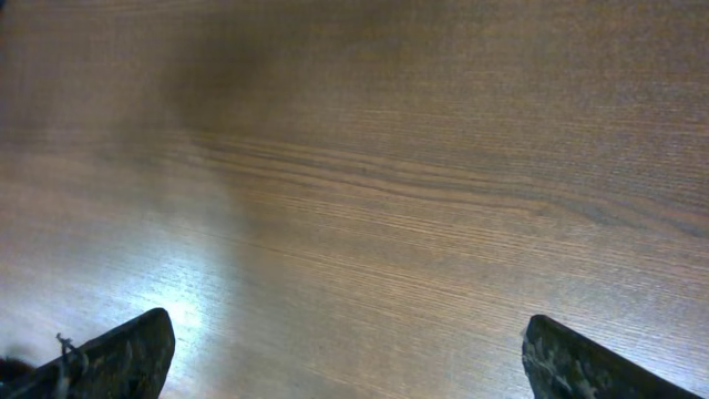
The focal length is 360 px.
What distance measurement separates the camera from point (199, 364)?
15.38 inches

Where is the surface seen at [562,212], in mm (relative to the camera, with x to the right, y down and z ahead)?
(155, 10, 263)

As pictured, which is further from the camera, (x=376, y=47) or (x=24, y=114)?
(x=24, y=114)

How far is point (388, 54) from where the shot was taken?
30.9cm

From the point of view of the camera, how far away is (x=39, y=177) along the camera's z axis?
48.6cm

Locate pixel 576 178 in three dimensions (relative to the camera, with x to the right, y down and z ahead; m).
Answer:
(0.164, -0.014, 0.260)

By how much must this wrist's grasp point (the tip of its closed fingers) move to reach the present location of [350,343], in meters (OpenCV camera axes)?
(0.000, 0.096, 0.231)

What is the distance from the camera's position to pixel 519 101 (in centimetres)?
27.3

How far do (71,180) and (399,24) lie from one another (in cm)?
45.1

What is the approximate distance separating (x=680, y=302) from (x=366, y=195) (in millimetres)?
234

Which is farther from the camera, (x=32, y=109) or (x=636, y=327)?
(x=32, y=109)

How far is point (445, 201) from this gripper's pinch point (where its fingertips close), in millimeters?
215

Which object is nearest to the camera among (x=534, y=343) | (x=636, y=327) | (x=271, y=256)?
(x=534, y=343)

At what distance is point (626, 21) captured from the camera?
0.248 m

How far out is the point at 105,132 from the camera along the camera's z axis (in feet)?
1.434

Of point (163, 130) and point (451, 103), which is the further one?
point (163, 130)

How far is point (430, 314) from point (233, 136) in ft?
0.837

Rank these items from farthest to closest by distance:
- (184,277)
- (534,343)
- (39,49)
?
(39,49) → (184,277) → (534,343)

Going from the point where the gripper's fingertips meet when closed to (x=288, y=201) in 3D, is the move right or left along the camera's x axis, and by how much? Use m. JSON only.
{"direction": "left", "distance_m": 0.060}

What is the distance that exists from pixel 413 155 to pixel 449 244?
0.079 metres

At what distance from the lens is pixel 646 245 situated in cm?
24.5

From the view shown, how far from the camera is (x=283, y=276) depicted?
0.350 metres

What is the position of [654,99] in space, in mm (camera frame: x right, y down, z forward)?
(206, -68, 243)

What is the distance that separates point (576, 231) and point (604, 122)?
0.080 m

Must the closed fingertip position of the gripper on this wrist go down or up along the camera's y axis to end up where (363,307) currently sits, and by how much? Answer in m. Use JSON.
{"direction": "down", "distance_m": 0.062}

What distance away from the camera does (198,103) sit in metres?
0.384
